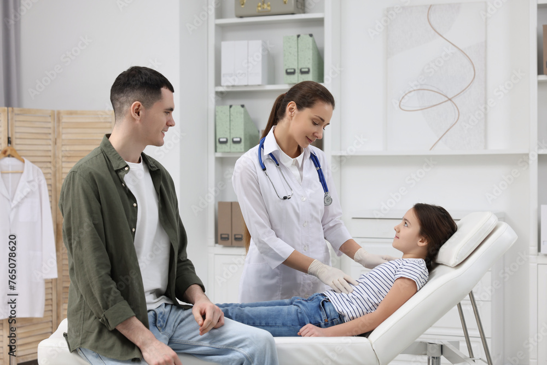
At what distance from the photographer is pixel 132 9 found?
10.2 feet

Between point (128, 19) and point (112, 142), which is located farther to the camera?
point (128, 19)

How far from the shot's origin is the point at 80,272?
125 centimetres

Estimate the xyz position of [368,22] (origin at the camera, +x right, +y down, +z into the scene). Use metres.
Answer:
(0.67, -1.12, 3.36)

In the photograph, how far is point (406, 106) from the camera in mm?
3279

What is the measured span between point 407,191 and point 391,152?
1.10 ft

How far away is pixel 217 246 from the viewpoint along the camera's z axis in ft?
11.3

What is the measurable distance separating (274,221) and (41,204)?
172 centimetres

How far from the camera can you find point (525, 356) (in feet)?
9.98

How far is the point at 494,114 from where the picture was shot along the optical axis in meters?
3.15

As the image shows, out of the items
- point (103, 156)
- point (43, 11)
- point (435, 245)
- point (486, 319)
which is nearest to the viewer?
point (103, 156)

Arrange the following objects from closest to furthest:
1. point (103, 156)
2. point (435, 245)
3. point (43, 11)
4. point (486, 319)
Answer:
point (103, 156) < point (435, 245) < point (486, 319) < point (43, 11)

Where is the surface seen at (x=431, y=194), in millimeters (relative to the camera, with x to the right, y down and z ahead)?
(1071, 82, 3252)

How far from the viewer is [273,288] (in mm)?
1932

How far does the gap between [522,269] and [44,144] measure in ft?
10.2

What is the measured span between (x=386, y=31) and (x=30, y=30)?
2509mm

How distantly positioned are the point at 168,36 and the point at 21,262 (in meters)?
1.63

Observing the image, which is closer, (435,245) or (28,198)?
(435,245)

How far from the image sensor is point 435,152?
3.09 m

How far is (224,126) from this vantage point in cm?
334

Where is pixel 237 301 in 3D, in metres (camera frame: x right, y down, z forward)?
(-0.26, 0.84, 3.36)

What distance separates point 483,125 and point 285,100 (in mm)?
1801

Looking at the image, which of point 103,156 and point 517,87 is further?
point 517,87
